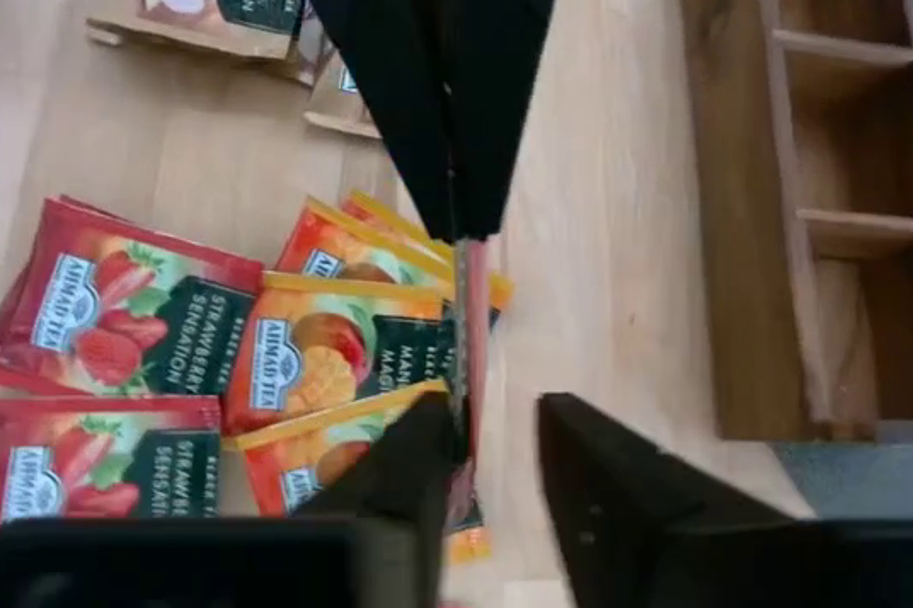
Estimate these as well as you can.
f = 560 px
width of the red strawberry sachet located at column 118, row 322: 7.9cm
line length the wooden tray located at column 840, row 290 to the red strawberry sachet located at column 118, row 322: 29.4cm
the red strawberry sachet located at column 118, row 322 camera depth: 19.2cm
